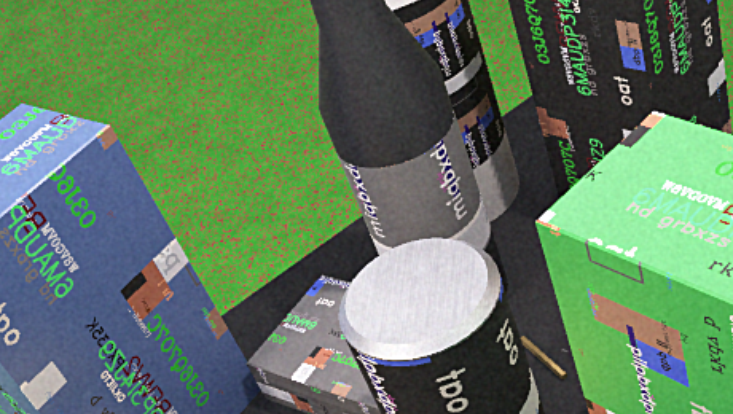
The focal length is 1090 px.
camera distance the spot at pixel <15, 387> minus the spot at pixel <576, 193> - 163mm.
camera distance the spot at pixel <494, 171> minus the spot at pixel <622, 72> - 124mm.
camera distance the spot at pixel <325, 316> minus the spot at pixel <397, 255> - 126mm.
point-to-point distance the spot at pixel <15, 387>–the spot at pixel <576, 193> - 278mm.
camera depth of the spot at pixel <682, 46> - 504mm.
